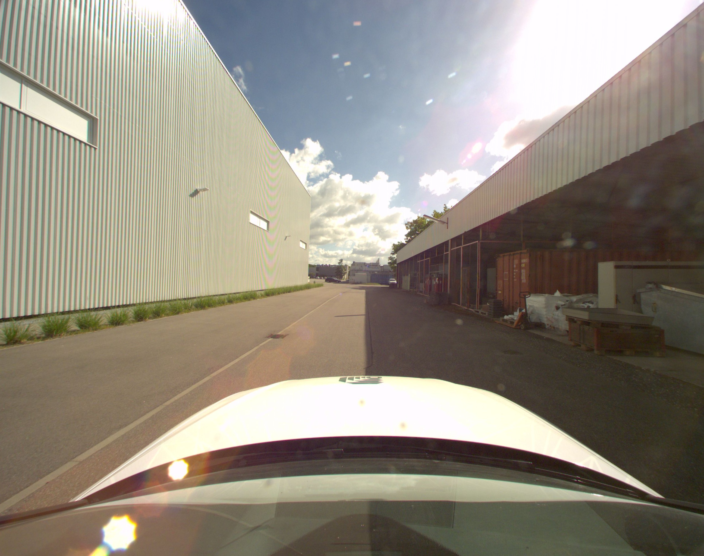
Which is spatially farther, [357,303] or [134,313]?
[357,303]

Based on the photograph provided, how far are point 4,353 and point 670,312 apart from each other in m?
13.0

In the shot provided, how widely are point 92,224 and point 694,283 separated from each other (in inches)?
660

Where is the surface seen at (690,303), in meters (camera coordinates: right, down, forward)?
(6.57, 0.52, 5.18)

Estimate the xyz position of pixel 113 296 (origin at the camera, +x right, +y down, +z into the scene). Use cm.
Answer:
(-903, 74, 979)

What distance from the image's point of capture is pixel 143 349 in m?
5.49

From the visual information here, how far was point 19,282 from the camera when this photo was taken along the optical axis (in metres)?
7.11

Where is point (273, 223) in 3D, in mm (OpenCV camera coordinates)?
(-8314, -5247, 26359)

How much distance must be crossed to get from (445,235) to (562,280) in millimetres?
7872

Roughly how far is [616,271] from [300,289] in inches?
968

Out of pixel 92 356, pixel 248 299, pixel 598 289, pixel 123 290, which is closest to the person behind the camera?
pixel 92 356

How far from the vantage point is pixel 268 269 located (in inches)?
999

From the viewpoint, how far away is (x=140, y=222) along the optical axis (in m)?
10.8

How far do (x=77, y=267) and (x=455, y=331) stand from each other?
1210 centimetres

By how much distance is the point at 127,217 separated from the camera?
33.5 ft

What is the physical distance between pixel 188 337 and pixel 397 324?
6.04 meters

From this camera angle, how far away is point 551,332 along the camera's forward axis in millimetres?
7480

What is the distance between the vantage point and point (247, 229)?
2049 cm

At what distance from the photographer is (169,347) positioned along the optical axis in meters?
5.74

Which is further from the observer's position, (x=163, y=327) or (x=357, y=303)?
(x=357, y=303)

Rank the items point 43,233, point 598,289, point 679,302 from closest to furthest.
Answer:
1. point 679,302
2. point 598,289
3. point 43,233

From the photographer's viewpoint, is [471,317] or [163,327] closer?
[163,327]

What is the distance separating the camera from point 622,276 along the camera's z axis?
6577mm
